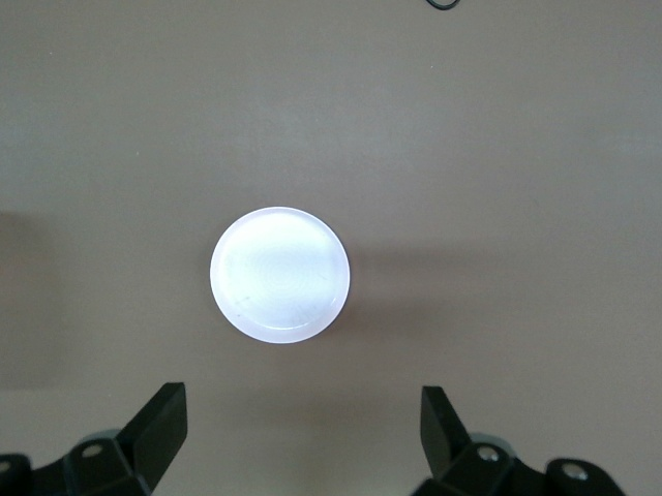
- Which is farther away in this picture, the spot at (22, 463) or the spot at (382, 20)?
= spot at (382, 20)
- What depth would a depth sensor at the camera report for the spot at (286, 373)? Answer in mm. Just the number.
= 569
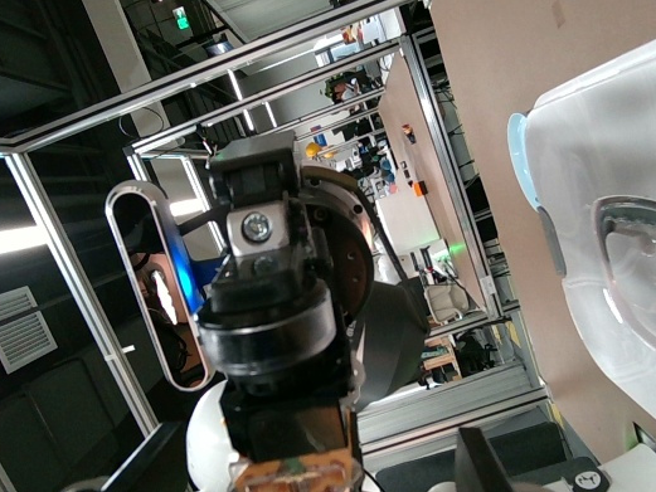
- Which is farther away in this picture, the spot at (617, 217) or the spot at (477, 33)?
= spot at (477, 33)
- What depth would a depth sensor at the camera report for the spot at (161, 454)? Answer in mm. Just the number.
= 133
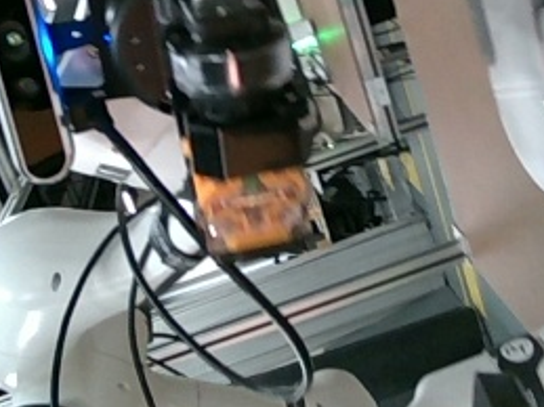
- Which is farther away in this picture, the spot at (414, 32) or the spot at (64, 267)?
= spot at (414, 32)
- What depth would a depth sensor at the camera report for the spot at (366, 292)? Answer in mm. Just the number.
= 1706
